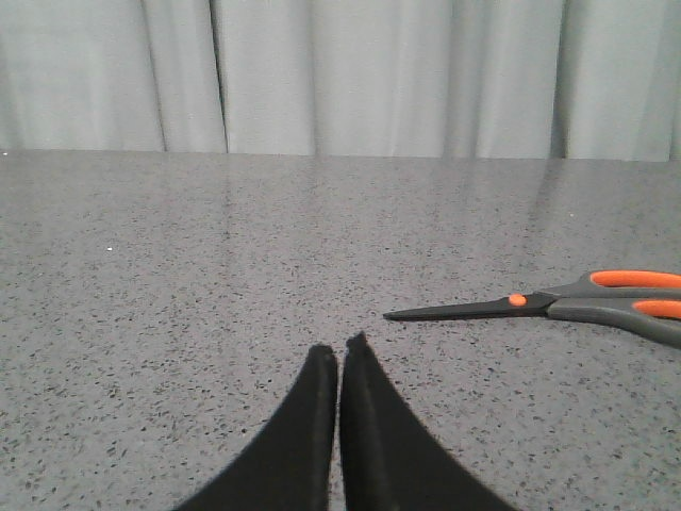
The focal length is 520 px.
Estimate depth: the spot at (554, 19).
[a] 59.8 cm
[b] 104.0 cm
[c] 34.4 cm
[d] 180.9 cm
a
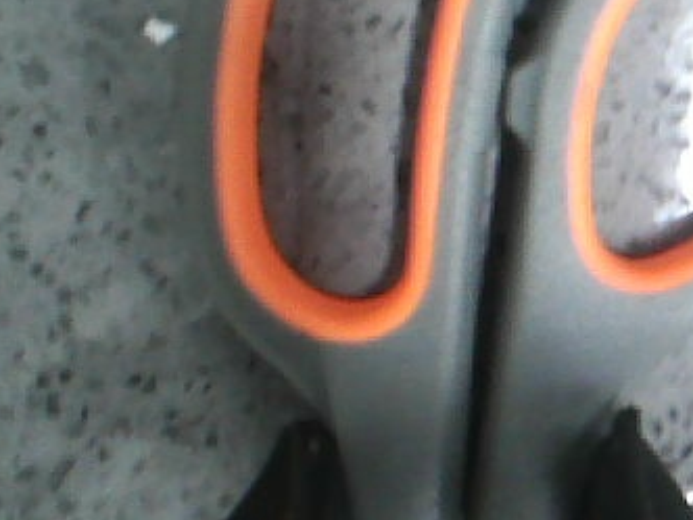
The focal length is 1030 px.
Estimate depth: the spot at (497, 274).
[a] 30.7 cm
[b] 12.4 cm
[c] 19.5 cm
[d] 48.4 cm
b
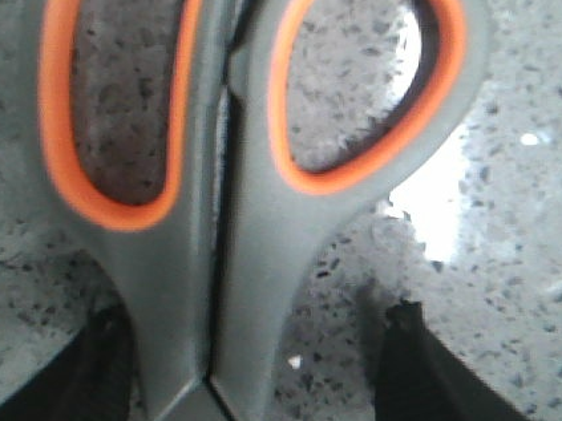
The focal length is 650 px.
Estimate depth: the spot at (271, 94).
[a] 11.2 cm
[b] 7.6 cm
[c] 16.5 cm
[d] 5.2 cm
a
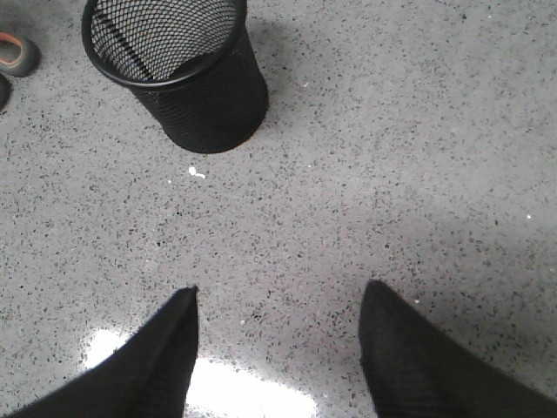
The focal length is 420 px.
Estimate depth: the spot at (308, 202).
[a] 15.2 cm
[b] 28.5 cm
b
